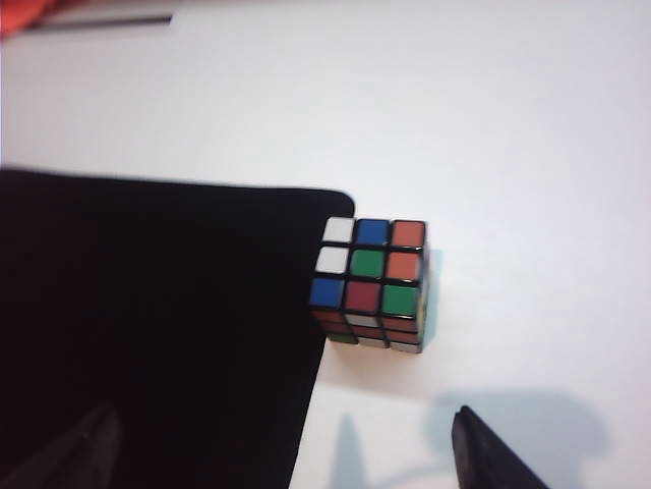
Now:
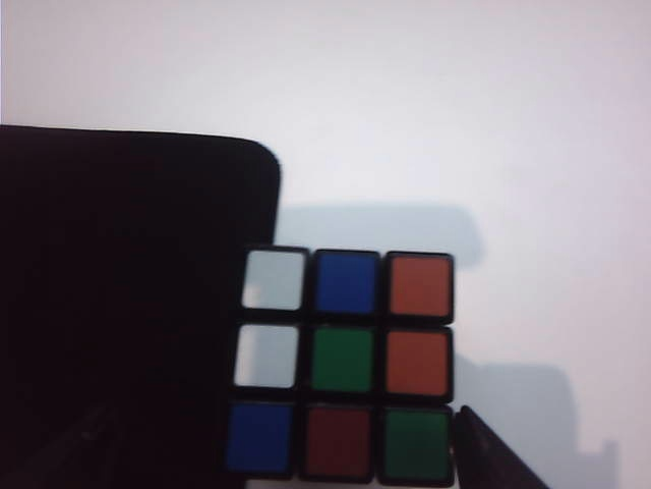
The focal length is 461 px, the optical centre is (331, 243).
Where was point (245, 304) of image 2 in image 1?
[324, 239]
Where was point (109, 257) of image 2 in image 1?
[258, 248]
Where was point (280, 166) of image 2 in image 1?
[354, 204]
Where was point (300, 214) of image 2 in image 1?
hidden
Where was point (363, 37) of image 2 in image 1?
[407, 142]
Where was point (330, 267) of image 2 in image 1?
[364, 226]
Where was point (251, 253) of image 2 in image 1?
[329, 218]
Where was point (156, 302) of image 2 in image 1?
[280, 271]
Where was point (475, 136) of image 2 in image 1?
[470, 191]
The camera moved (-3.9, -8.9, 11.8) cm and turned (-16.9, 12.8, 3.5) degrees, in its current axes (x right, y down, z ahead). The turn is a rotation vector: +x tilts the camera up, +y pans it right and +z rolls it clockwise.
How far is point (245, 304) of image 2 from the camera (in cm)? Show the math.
In image 1: (324, 239)
Lens distortion: small
With the camera's turn undone = (324, 239) rotated by (16.9, -12.8, -3.5) degrees = (211, 100)
Shift in y = 100 - 304 = -204 px
Pixels from centre = 100 - 243 = -143 px
Depth = (focal length × move down - pixels from centre × move ahead) / shift = (461 × (-8.9) - (-143) × 11.8) / (-204) = (-4102.9 - (-1687.4)) / (-204) = -2415.5 / (-204) = 11.8 cm
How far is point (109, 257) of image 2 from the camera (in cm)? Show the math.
In image 1: (258, 248)
Lens distortion: small
With the camera's turn undone = (258, 248) rotated by (16.9, -12.8, -3.5) degrees = (136, 112)
Shift in y = 112 - 257 = -145 px
Pixels from centre = 112 - 243 = -131 px
Depth = (focal length × move down - pixels from centre × move ahead) / shift = (461 × (-8.9) - (-131) × 11.8) / (-145) = (-4102.9 - (-1545.8)) / (-145) = -2557.1 / (-145) = 17.6 cm
